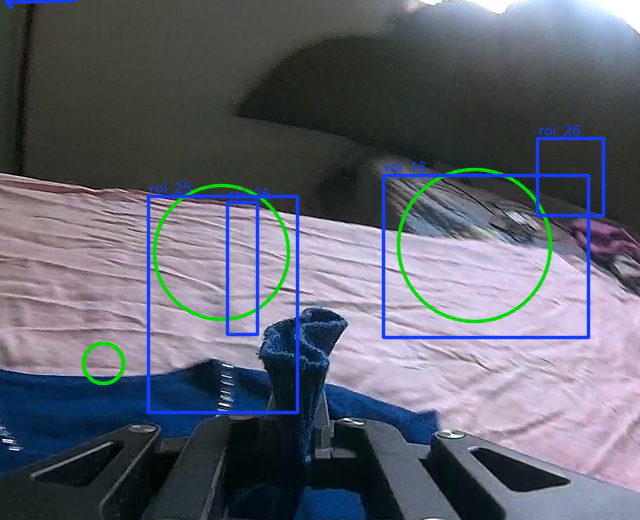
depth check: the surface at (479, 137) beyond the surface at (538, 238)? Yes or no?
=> yes
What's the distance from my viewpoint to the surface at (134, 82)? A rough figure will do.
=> roughly 1.2 m
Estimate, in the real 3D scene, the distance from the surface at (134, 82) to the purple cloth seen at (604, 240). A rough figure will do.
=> roughly 1.4 m
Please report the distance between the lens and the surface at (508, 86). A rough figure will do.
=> roughly 1.3 m
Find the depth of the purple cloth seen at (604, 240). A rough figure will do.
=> roughly 1.0 m
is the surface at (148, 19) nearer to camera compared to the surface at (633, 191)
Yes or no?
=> yes
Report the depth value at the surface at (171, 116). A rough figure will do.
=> roughly 1.3 m
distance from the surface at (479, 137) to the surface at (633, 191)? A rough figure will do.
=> roughly 0.7 m
